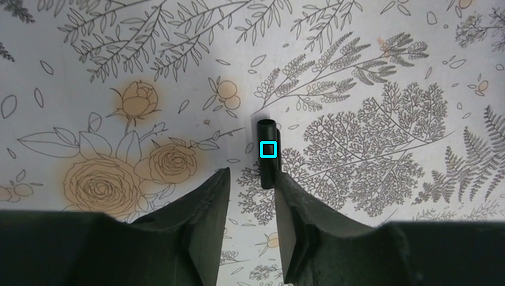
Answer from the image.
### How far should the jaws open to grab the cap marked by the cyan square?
1.3 centimetres

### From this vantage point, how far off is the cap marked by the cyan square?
14.7 centimetres

